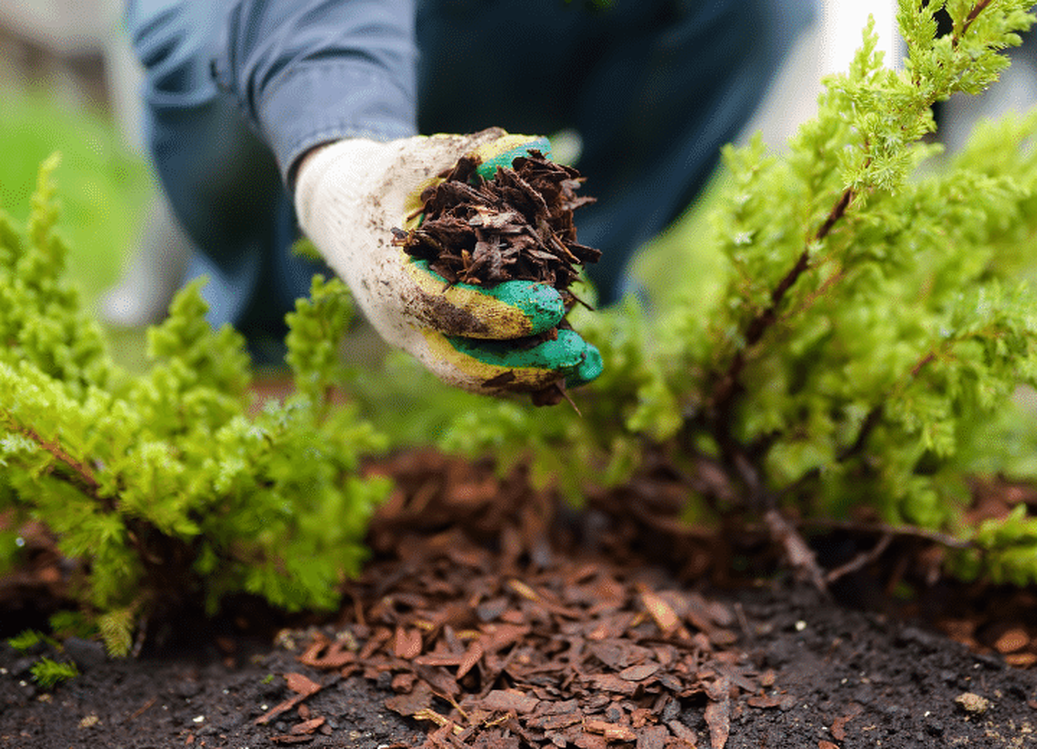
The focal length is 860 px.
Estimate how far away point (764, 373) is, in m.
0.493
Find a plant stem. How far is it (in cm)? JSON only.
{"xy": [65, 460], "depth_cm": 38.7}
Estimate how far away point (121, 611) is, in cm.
42.6
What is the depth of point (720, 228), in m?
0.443
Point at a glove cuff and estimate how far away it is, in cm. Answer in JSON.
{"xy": [336, 182], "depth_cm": 41.9}
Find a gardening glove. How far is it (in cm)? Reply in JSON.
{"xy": [416, 293], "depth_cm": 36.8}
